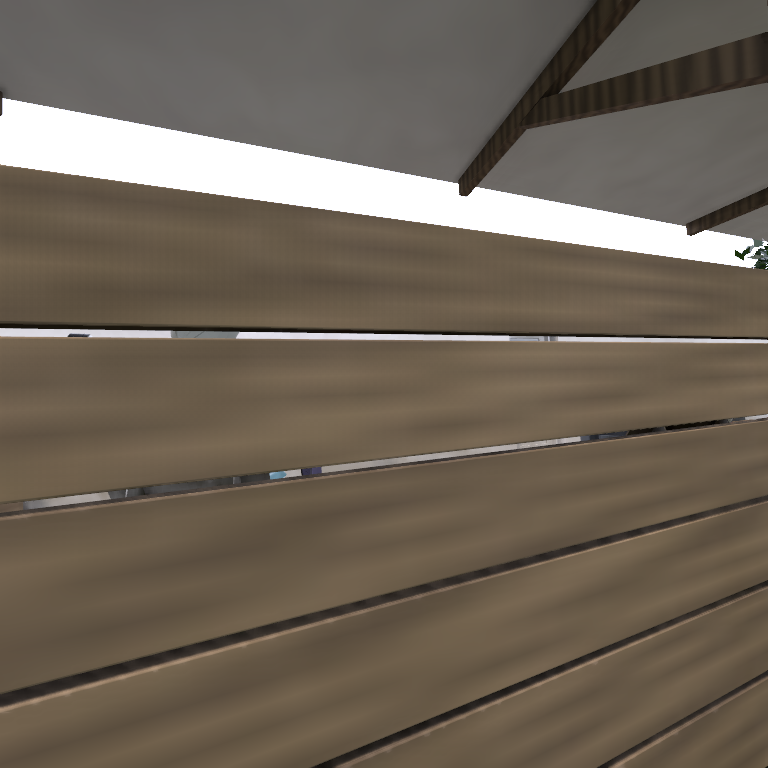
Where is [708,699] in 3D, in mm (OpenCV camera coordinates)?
(523, 509, 493)

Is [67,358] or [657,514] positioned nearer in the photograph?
[67,358]

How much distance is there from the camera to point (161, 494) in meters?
0.293

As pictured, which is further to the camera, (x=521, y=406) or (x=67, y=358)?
(x=521, y=406)

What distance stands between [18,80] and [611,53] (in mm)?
2363

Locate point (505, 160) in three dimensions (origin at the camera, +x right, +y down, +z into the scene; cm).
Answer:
(70.1, -129.0, 176.4)

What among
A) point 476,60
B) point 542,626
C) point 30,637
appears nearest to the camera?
point 30,637

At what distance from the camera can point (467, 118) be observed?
1481 mm

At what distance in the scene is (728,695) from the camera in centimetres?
51.6

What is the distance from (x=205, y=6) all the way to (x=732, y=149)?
2721 mm

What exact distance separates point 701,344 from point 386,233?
594mm

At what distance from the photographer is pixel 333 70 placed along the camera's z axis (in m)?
1.234

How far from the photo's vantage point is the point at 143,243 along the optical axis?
29.1 cm

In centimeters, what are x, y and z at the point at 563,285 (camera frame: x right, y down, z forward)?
(26.4, -14.5, 45.0)

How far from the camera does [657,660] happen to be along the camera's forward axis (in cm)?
46.3

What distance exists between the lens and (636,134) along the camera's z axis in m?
1.628

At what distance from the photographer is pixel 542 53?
1212mm

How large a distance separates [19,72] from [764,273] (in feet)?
8.053

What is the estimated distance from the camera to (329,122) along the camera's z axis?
1.464 metres

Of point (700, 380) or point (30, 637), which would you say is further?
point (700, 380)

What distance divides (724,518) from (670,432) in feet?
0.645

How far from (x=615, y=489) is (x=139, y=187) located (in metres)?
0.696

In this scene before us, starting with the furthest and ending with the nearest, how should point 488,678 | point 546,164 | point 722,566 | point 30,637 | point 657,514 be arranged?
point 546,164 > point 722,566 > point 657,514 > point 488,678 > point 30,637
